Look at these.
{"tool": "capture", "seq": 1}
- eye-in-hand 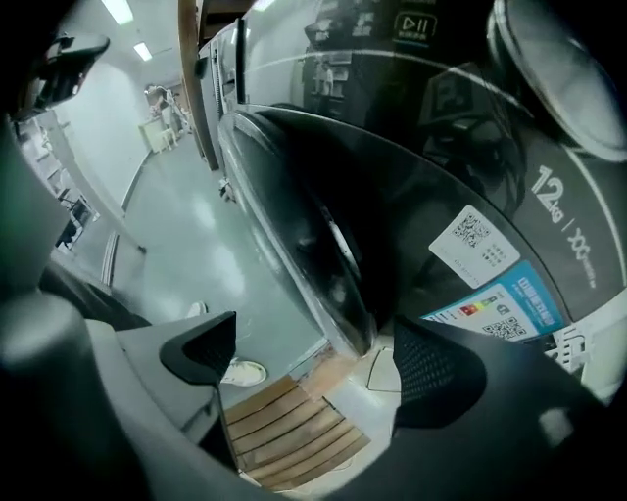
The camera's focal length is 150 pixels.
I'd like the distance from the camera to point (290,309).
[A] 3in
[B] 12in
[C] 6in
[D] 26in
[D]

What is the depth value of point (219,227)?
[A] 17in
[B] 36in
[B]

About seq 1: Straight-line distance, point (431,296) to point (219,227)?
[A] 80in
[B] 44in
[B]

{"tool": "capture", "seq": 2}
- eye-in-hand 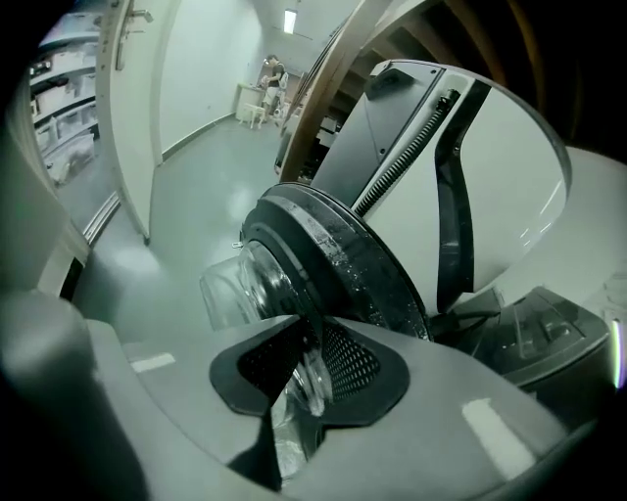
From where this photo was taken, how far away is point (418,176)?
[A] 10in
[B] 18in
[A]

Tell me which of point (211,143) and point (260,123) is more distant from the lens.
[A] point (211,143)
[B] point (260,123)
[B]

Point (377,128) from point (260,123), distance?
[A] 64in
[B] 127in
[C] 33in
[B]

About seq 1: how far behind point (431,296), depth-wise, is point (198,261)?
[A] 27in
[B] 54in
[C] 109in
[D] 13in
[A]

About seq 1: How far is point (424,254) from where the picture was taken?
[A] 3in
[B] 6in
[A]

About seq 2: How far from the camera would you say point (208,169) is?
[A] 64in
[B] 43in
[B]

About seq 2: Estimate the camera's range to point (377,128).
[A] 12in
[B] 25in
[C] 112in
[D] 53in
[A]

